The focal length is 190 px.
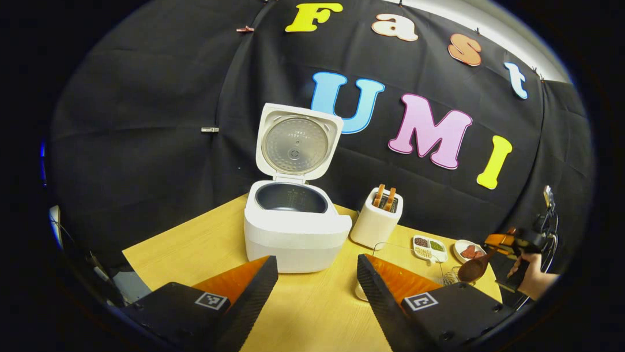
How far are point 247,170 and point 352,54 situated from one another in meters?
0.837

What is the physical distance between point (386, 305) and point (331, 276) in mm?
389

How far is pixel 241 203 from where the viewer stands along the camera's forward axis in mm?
645

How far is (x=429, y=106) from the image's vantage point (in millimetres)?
608

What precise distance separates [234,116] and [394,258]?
99.6cm

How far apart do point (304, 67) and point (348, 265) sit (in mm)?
910

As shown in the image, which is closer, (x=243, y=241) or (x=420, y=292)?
(x=420, y=292)

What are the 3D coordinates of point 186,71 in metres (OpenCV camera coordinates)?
(-0.587, -0.546, 0.562)

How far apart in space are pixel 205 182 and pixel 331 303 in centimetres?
91.4

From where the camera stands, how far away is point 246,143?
2.903ft

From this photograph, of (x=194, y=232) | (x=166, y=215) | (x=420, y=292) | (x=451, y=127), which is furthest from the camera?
(x=166, y=215)

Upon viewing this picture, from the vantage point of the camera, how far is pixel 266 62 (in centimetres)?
73.0

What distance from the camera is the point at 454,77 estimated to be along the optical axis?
0.513 metres

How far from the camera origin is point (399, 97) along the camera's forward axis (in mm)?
649

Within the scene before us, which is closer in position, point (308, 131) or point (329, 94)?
point (308, 131)

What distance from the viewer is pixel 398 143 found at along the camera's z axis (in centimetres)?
70.1

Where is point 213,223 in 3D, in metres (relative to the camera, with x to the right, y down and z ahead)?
(-0.309, 0.166, 0.495)

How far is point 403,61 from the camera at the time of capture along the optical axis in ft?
1.914

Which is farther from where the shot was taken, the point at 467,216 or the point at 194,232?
the point at 467,216

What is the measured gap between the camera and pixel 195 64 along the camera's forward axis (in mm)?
580

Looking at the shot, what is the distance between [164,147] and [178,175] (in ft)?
0.605

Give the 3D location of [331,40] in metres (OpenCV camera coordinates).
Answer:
(0.086, -0.724, 0.636)

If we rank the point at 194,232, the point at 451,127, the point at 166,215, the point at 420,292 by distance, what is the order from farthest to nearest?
1. the point at 166,215
2. the point at 451,127
3. the point at 194,232
4. the point at 420,292
